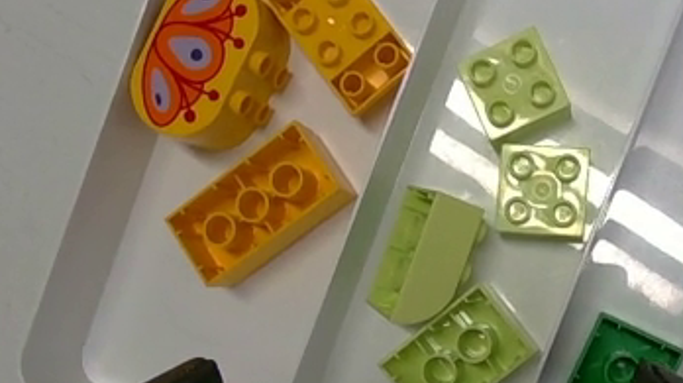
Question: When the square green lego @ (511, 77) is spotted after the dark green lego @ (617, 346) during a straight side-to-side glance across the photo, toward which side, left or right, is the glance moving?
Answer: left

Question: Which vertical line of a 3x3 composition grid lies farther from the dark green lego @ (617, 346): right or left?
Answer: left

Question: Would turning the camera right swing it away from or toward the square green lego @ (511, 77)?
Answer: toward

